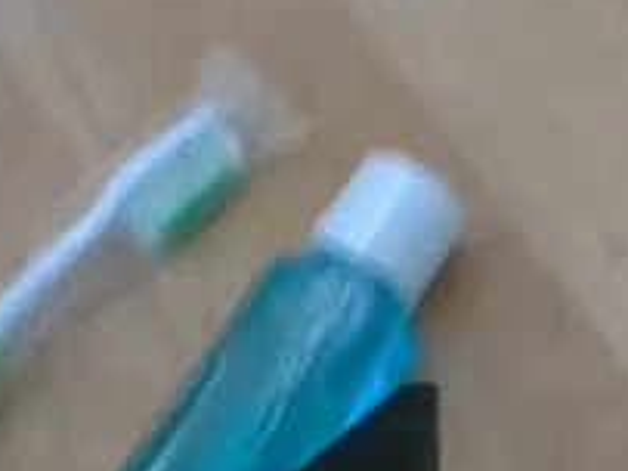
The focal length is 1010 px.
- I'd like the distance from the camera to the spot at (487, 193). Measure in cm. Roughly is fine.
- approx. 19 centimeters
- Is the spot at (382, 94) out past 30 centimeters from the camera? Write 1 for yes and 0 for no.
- 0
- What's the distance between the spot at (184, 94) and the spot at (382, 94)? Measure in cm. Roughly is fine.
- approx. 5 centimeters
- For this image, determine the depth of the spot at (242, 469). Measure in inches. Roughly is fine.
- approx. 6 inches
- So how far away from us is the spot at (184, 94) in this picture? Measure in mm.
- approx. 238 millimeters
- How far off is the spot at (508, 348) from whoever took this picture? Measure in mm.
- approx. 174 millimeters
